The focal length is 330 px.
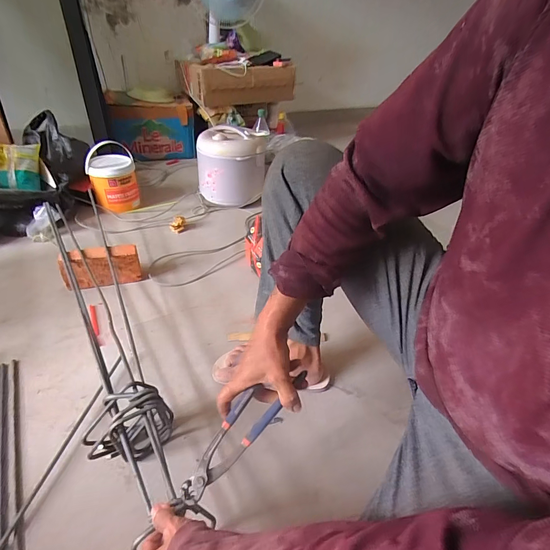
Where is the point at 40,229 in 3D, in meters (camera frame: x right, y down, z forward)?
(-0.726, -0.140, 1.035)

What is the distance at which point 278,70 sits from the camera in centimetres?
155.8

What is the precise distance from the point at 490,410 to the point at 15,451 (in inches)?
28.86

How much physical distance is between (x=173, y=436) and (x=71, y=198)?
90.7cm

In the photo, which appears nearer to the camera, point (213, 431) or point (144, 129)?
point (213, 431)

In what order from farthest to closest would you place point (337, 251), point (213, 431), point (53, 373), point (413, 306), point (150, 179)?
1. point (150, 179)
2. point (53, 373)
3. point (213, 431)
4. point (413, 306)
5. point (337, 251)

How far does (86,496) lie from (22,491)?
0.100 meters

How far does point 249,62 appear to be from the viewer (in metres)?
1.505

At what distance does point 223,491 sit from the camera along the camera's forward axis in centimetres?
55.1

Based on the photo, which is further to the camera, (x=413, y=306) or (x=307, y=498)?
(x=307, y=498)

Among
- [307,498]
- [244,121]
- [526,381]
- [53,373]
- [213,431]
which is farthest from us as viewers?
[244,121]

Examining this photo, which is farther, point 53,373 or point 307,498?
point 53,373

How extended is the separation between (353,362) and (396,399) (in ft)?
0.403

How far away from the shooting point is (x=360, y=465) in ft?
1.982

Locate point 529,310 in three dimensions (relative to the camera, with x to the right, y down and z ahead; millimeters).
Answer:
(168, 23, 220)

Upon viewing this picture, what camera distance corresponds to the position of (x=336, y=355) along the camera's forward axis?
2.646 ft

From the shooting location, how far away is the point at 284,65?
1562 mm

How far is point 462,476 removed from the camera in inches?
13.45

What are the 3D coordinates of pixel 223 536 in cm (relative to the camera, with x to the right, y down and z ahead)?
(-5.5, 28.0, 35.7)

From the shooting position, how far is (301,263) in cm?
41.0

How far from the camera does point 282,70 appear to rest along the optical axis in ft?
5.145

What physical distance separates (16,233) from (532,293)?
128.2 cm

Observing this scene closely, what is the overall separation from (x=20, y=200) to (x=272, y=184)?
0.921 meters
